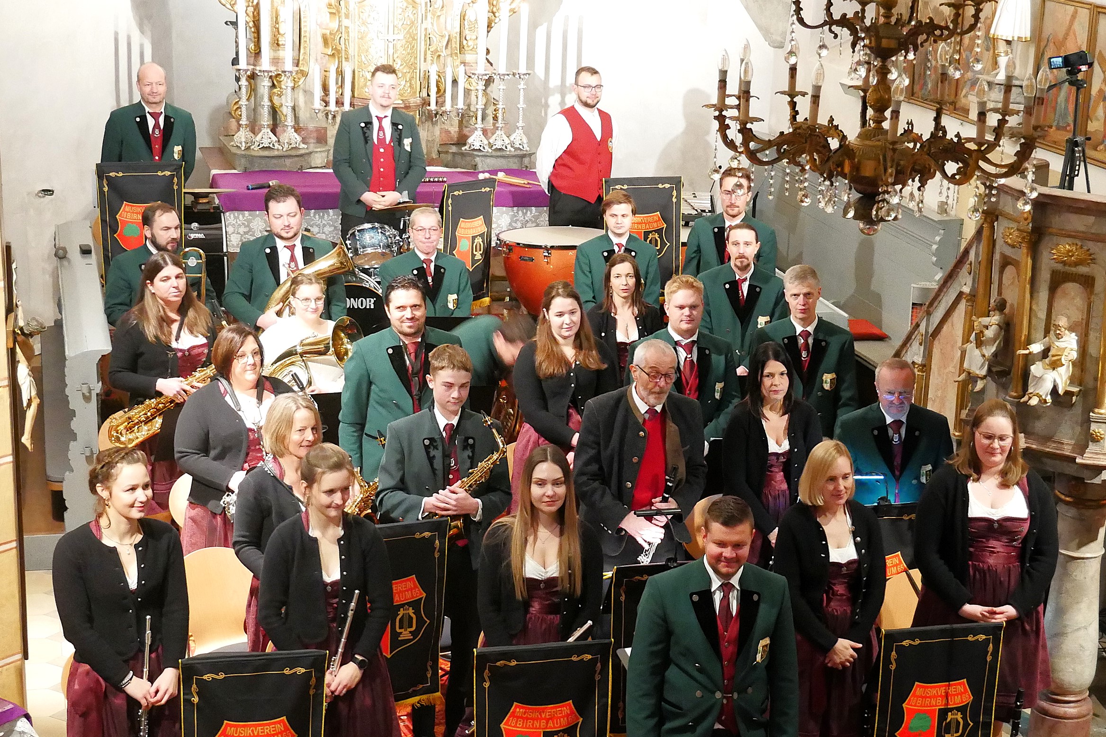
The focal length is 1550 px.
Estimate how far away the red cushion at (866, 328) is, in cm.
1010.9
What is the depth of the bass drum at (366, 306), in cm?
849.2
